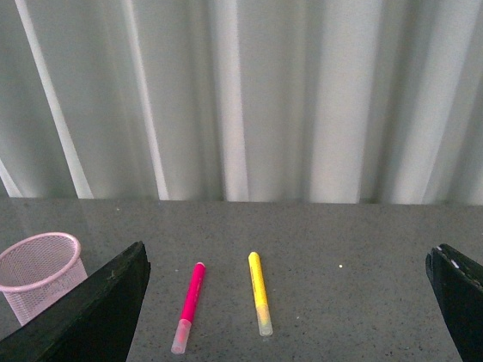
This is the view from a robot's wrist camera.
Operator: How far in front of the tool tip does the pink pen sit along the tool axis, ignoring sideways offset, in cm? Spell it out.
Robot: Nineteen centimetres.
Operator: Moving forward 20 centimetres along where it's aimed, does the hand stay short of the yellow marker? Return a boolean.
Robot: True
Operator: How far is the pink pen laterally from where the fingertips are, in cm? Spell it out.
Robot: Nine centimetres to the left.
